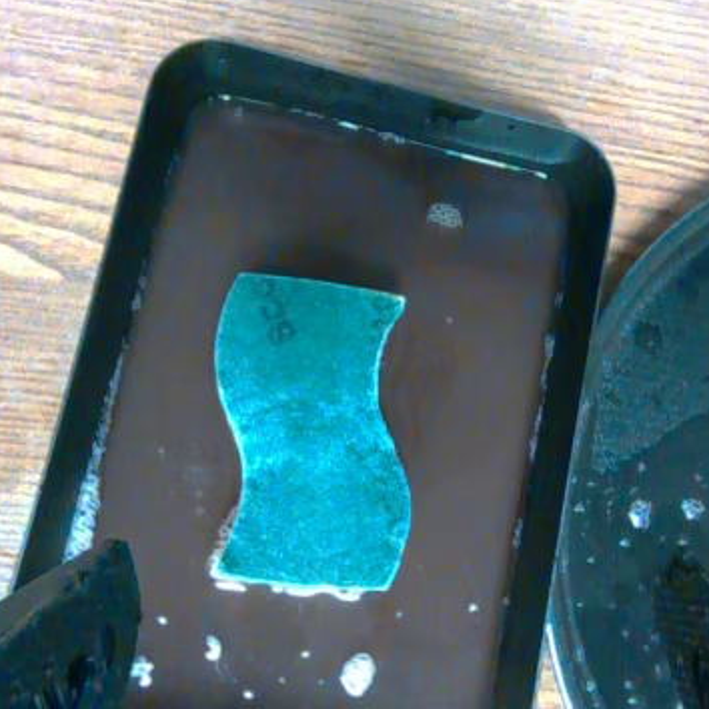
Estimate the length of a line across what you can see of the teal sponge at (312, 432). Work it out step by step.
Actual size ≈ 11.7 cm
Edge pixels: (311, 593), (313, 281)
Size in pixels = √((313 − 311)² + (593 − 281)²) = 312 px
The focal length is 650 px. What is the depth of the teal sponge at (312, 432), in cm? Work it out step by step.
Distance from the camera = focal length × actual size / size in pixels = 650 × 11.7 / 312 = 24.4 cm
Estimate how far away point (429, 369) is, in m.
0.278
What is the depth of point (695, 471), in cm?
28.7
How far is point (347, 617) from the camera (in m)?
0.260
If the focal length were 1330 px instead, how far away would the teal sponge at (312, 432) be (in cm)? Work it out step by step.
Distance from the camera = focal length × actual size / size in pixels = 1330 × 11.7 / 312 = 49.9 cm
